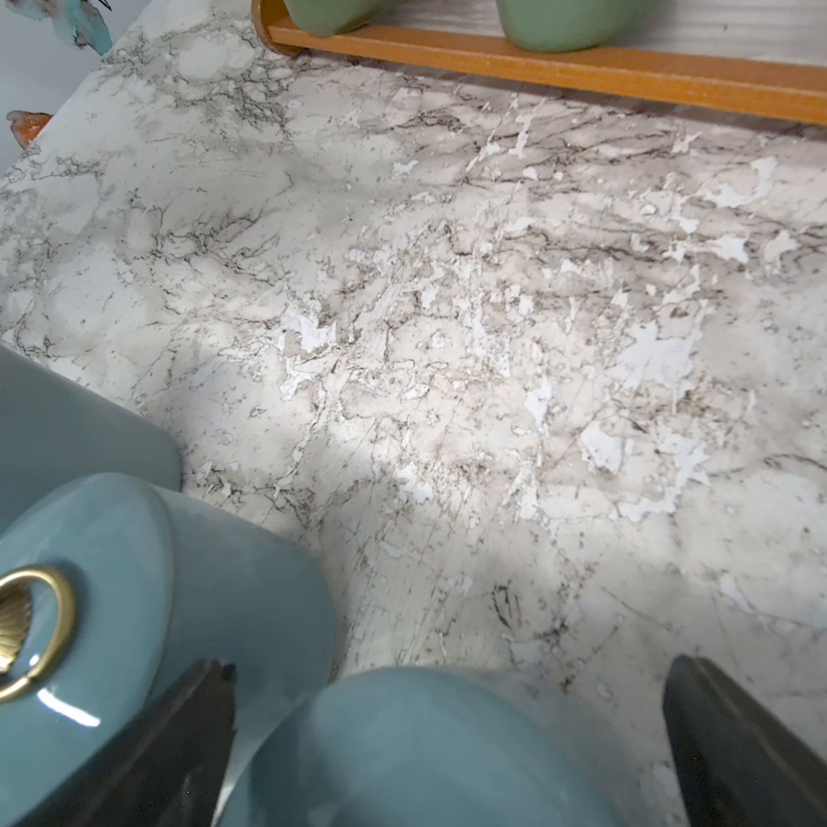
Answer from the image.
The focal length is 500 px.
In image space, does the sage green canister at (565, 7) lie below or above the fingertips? above
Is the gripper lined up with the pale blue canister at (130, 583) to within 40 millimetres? no
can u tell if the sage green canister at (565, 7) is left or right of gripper right
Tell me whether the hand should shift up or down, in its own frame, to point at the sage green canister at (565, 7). up
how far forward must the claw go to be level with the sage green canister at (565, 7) roughly 18.5 centimetres
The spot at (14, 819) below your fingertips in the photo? yes
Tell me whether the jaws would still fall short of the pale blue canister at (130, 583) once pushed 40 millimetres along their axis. no
